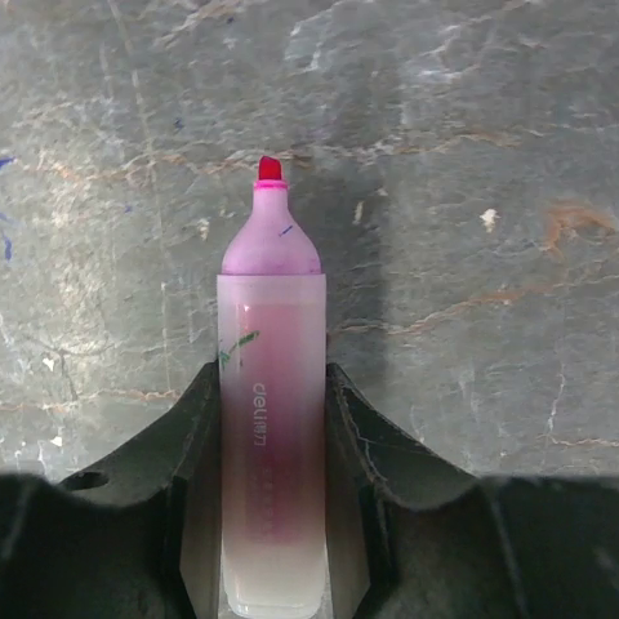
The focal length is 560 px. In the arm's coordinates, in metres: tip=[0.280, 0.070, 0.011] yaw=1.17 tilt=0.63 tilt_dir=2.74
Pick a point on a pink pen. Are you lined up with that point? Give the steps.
Pink pen: at (271, 323)
Where the gripper would land, going straight down: (276, 373)
Gap right in the image ≈ -0.001 m
Gap up in the image ≈ 0.020 m
Image right, in the arm's axes = (cos(yaw), sin(yaw)) = (cos(1.17), sin(1.17)) = (0.390, 0.921)
Image up, in the arm's axes = (-sin(yaw), cos(yaw)) = (-0.921, 0.390)
Move = gap right * image right + gap up * image up = -0.001 * (0.390, 0.921) + 0.020 * (-0.921, 0.390) = (-0.019, 0.007) m
Goal = tip + move = (0.280, 0.070) + (-0.019, 0.007) = (0.261, 0.077) m
Length of the move = sqrt((-0.019)^2 + 0.007^2) = 0.02025 m
Lined up (within 0.02 m)? 0.02025 >= 0.02, so no
